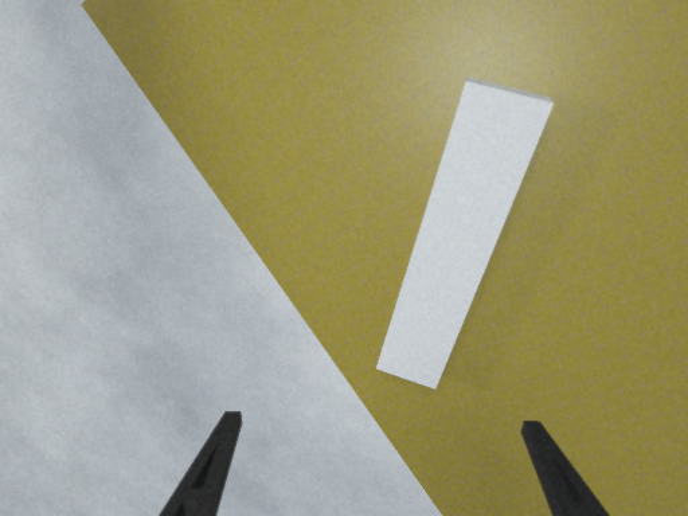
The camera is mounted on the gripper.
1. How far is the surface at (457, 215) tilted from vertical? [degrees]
About 90 degrees
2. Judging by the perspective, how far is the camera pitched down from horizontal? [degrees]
About 58 degrees
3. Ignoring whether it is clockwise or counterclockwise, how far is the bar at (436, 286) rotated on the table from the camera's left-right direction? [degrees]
About 78 degrees
